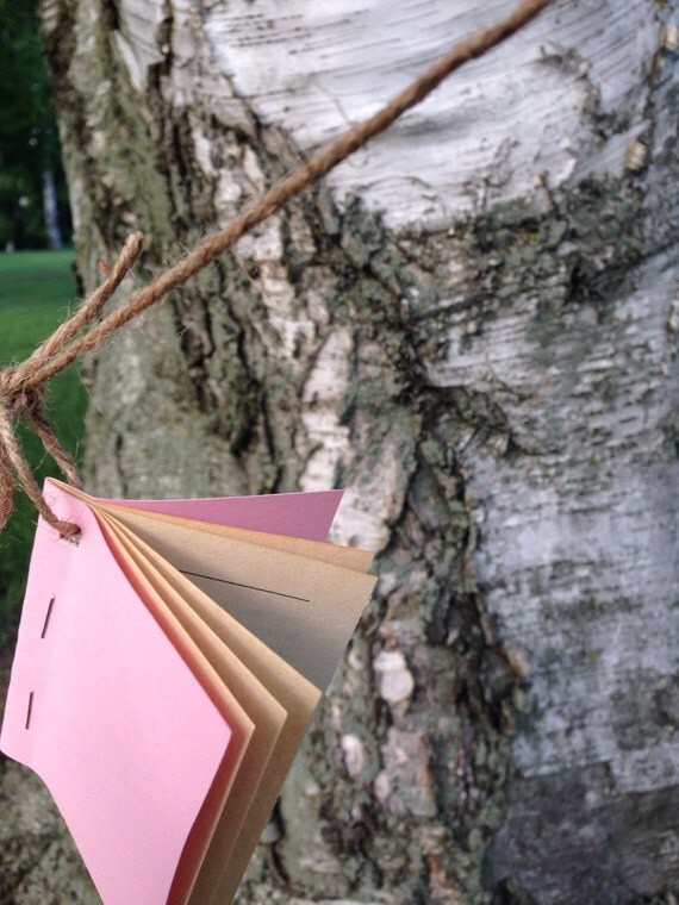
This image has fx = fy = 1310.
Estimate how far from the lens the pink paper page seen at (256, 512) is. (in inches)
Maybe 15.3 in.

